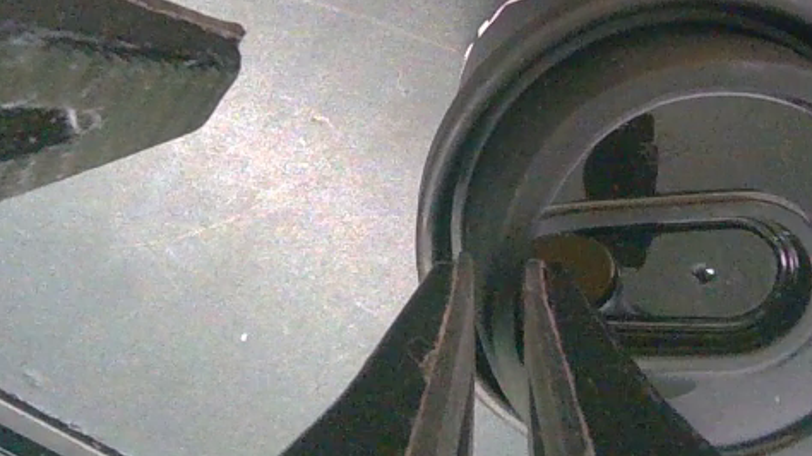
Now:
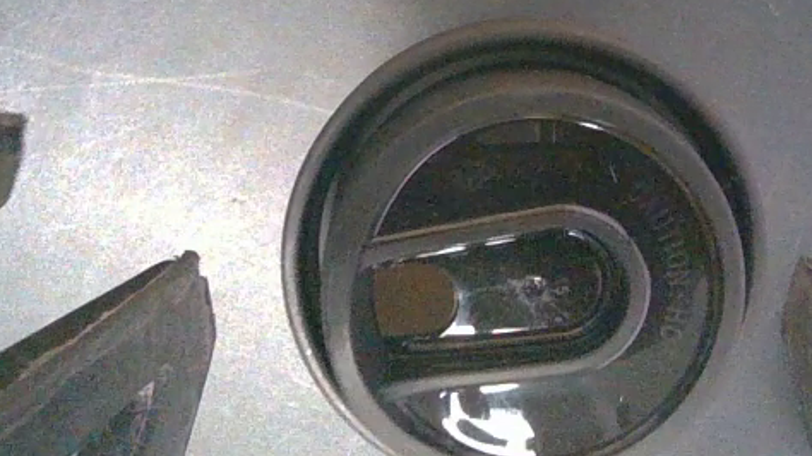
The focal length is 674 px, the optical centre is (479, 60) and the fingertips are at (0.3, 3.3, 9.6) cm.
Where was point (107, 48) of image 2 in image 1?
out of view
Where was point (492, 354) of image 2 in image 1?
[647, 337]
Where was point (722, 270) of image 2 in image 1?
out of view
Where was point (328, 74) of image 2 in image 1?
out of view
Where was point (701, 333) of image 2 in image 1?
out of view
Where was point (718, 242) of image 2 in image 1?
out of view
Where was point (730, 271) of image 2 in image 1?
out of view
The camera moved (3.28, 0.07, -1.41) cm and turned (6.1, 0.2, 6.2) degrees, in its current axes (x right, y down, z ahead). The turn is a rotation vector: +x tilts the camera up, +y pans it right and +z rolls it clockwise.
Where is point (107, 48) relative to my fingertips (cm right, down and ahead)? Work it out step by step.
In image 1: out of view, so can't triangulate
Depth by eye ≈ 22.1 cm
Right of the camera ≈ -12.4 cm
Down from the camera ≈ -0.4 cm
Offset = (right, down, depth) - fingertips = (-12.4, -0.4, 22.1) - (0.3, 3.3, 9.6) = (-12.7, -3.7, 12.5) cm
If I closed now, would that point be between the fingertips? no
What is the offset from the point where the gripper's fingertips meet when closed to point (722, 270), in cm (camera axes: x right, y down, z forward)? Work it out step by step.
In image 1: out of view, so can't triangulate
Depth by eye ≈ 11.8 cm
Right of the camera = (x - centre x) * depth / focal length = (722 - 479) * 11.8 / 674 = 4.3 cm
Down from the camera = (y - centre y) * depth / focal length = (270 - 60) * 11.8 / 674 = 3.7 cm
Offset = (right, down, depth) - fingertips = (4.3, 3.7, 11.8) - (0.3, 3.3, 9.6) = (4.0, 0.4, 2.2) cm
If I closed now, would that point be between the fingertips? no
